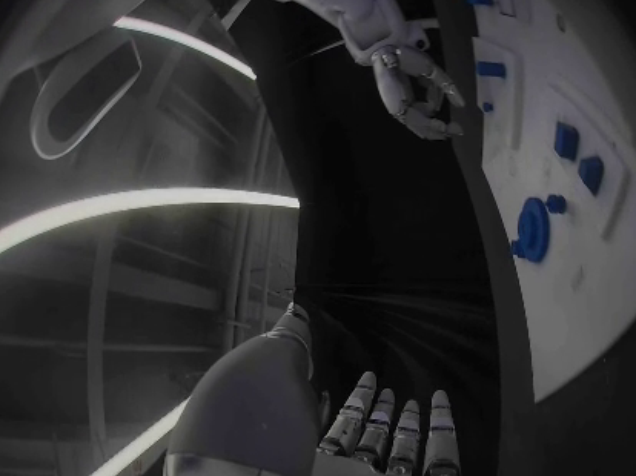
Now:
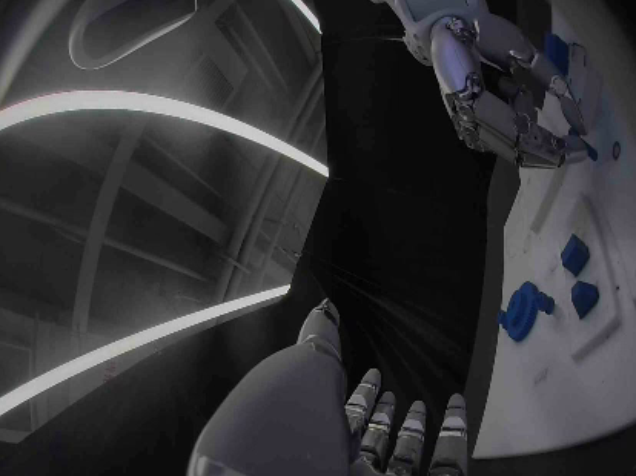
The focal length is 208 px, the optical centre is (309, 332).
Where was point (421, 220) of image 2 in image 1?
[399, 205]
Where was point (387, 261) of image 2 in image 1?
[379, 259]
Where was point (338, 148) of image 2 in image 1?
[302, 175]
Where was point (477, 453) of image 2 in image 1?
[540, 393]
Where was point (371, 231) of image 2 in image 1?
[355, 237]
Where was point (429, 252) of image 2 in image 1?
[415, 232]
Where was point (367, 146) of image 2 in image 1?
[328, 160]
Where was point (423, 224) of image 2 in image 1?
[402, 209]
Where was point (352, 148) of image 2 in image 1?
[315, 168]
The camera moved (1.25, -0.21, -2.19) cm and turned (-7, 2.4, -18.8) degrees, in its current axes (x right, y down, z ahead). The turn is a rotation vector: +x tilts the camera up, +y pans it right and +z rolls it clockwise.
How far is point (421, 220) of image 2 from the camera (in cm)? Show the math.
Match in image 1: (399, 205)
Lens distortion: too large to triangulate
Estimated depth: about 105.7 cm
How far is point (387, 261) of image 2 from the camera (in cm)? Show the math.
Match in image 1: (379, 259)
Lens distortion: too large to triangulate
Estimated depth: about 117.8 cm
